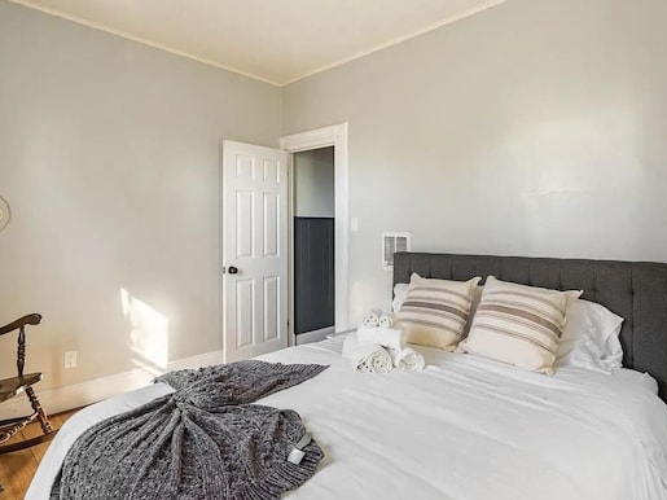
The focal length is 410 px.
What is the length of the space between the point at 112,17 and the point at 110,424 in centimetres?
274

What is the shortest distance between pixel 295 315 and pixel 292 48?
96.5 inches

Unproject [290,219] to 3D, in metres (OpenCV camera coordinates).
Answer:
(-0.42, -0.30, 4.15)

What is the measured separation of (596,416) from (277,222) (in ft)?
10.1

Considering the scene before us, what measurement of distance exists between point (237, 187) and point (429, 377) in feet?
8.24

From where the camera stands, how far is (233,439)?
117cm

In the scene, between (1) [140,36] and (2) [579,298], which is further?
(1) [140,36]

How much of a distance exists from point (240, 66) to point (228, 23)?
794 mm

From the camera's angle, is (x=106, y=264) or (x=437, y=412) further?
(x=106, y=264)

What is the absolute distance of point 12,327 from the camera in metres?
2.39

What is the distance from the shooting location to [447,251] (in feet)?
9.19

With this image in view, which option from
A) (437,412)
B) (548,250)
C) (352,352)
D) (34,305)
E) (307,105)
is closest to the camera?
(437,412)

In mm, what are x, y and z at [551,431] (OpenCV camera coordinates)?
(670, 559, 1243)

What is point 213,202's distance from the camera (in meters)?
3.65

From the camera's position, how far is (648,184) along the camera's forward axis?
199cm

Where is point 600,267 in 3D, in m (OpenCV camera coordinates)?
(1.36, 0.09, 2.05)

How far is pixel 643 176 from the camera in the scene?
2002 millimetres

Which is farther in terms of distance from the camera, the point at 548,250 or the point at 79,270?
the point at 79,270

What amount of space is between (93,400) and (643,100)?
3.89 meters

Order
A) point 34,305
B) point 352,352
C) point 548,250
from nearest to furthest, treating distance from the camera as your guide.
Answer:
point 352,352
point 548,250
point 34,305

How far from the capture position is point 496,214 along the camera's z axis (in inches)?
100

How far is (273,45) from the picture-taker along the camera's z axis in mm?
3195

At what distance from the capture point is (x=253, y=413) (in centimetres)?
133
